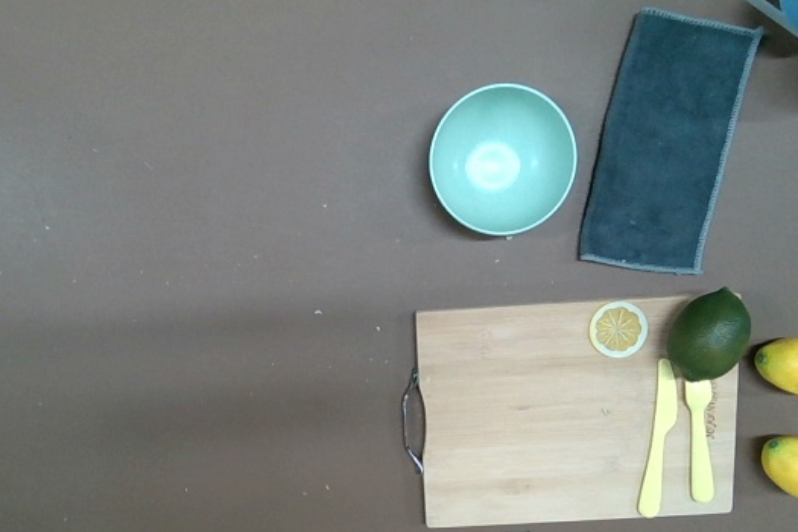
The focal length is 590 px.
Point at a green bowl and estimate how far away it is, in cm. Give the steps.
Location: (505, 148)
Edges: (449, 212), (557, 105)
Size in the image = sqrt((557 - 449)**2 + (212 - 105)**2) = 152 px
Real size ~ 13.5 cm
Distance from the camera = focal length * real size / size in the image = 590 * 13.5 / 152 = 52.4 cm
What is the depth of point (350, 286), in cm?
60.6
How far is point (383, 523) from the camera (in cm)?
64.8
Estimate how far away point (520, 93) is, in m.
0.535
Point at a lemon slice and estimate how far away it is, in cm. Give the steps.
Location: (619, 326)
Edges: (590, 329), (648, 329)
Size in the image = 648 - 590 = 58 px
Real size ~ 5.9 cm
Distance from the camera = focal length * real size / size in the image = 590 * 5.9 / 58 = 60.0 cm
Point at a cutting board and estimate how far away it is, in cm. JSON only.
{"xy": [538, 421], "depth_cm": 61.6}
